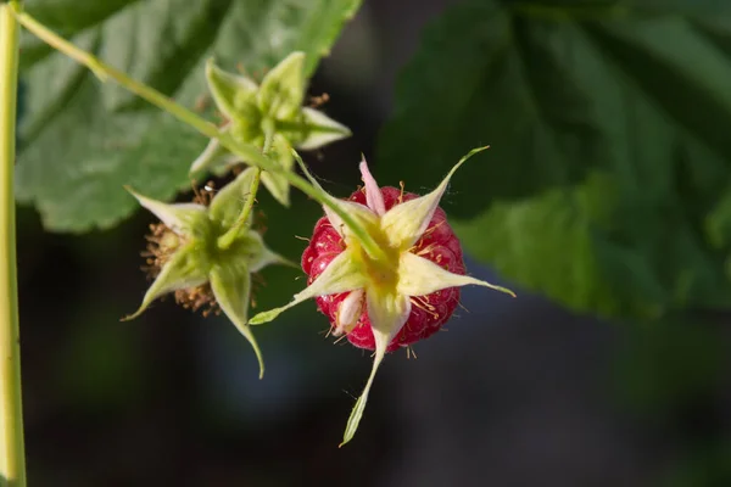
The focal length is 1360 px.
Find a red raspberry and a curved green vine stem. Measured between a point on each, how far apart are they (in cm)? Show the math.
Red raspberry: pixel (422, 304), depth ≈ 13.6 cm
Curved green vine stem: pixel (195, 123), depth ≈ 12.2 cm
Gap in the image plane ≈ 2.7 cm
Depth gap = 13.6 - 12.2 = 1.4 cm
Distance = √(gap in the image plane² + depth gap²) = √(2.7² + 1.4²) = 3.0 cm
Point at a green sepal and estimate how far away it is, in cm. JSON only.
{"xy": [235, 300], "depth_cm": 14.9}
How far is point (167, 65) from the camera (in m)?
0.18
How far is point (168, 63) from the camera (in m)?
0.18
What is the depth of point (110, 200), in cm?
17.8
